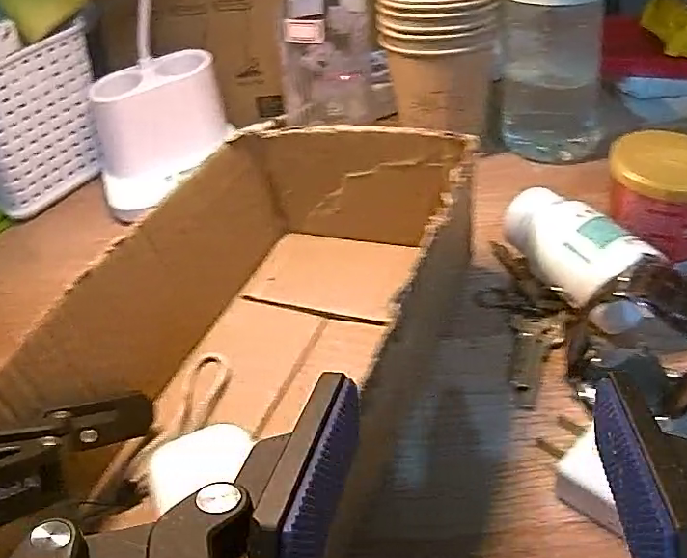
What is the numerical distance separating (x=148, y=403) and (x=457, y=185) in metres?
0.156

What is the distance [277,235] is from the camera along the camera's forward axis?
1.076 ft

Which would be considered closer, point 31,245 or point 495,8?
point 495,8

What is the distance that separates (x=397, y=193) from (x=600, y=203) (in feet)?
0.419

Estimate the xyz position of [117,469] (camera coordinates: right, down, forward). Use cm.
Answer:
(-10.0, 8.1, 23.3)

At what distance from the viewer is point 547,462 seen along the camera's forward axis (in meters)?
0.207

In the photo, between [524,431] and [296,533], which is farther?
[524,431]

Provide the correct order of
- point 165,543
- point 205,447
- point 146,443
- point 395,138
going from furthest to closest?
point 395,138
point 146,443
point 205,447
point 165,543

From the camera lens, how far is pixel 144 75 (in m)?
0.380

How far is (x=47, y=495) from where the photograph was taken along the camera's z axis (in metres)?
0.164

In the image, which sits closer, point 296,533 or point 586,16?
point 296,533

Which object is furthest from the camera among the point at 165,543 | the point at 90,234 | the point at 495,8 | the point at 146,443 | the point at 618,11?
the point at 618,11

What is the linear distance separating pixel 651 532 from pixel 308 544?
5.1 cm

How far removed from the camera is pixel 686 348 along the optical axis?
0.231m

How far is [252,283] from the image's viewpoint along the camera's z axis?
309 mm

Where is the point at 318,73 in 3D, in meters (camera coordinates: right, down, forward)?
(-0.018, -0.123, 0.347)

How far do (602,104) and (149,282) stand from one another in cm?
34.8

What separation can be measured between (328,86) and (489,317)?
17.7 cm

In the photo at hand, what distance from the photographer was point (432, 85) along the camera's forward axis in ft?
1.099

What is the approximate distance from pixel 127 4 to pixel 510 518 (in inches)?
15.93

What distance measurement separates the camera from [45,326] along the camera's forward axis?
0.208 meters

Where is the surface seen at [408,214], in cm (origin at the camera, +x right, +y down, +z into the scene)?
(3.2, -3.2, 29.3)

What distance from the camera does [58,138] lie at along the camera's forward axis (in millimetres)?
389
